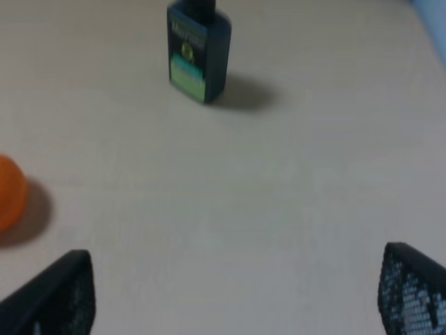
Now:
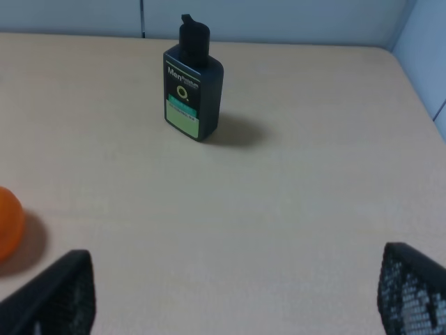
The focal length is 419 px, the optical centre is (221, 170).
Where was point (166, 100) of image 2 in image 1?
[171, 60]
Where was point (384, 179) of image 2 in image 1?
[400, 142]
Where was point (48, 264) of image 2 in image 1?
[53, 234]
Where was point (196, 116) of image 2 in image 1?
[202, 77]
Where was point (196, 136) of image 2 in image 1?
[202, 99]
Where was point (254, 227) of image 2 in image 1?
[264, 194]
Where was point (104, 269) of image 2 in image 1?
[110, 238]
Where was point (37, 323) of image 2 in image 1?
on the gripper
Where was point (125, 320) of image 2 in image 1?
[133, 290]
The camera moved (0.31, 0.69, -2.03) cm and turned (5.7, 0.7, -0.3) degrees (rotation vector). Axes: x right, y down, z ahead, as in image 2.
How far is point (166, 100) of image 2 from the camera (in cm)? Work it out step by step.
Match in image 1: (171, 60)
Lens distortion: small
With the camera's turn undone = (171, 60) rotated by (-5.7, -0.7, 0.3) degrees = (167, 103)
Shift in y = 103 - 100 = 3 px, too small to triangulate
Estimated depth ~ 49.7 cm
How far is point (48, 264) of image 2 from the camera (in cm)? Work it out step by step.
Match in image 1: (53, 234)
Lens distortion: small
With the camera's turn undone = (53, 234) rotated by (-5.7, -0.7, 0.3) degrees = (43, 277)
Shift in y = 277 - 264 = 13 px
Pixels from centre = 277 - 170 = 107 px
Depth = (focal length * move down - pixels from centre * move ahead) / shift = (419 * 0.69 - 107 * (-2.03)) / 13 = (289.11 - (-217.21)) / 13 = 506.32 / 13 = 38.9 cm
